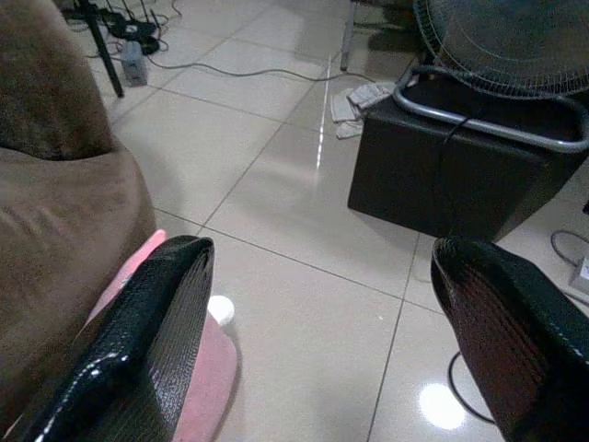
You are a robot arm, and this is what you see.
Query: Estimate the camera's range to the surface at column 344, row 335.
Result: 82.8 centimetres
Query: How far off is the surface at column 386, row 149 from whoever took this picture?
Result: 88.3 centimetres
Query: Estimate the true distance between the surface at column 386, row 149 and the surface at column 392, row 233.
Result: 24.7 centimetres
Query: Which has more distance from the camera: the surface at column 307, row 207 or the surface at column 217, row 382?
Result: the surface at column 307, row 207
Query: Find the distance between the surface at column 392, row 233 and the camera.
Result: 101.5 centimetres
Query: what is distance of the surface at column 548, row 51 to the camera
Result: 68.3 centimetres
Query: How far does the surface at column 38, row 195 lie from the point of view of this shot?
Result: 58.1 centimetres
Query: I'm wondering how far the surface at column 344, row 335 is from the surface at column 548, row 51.
Result: 68.3 centimetres
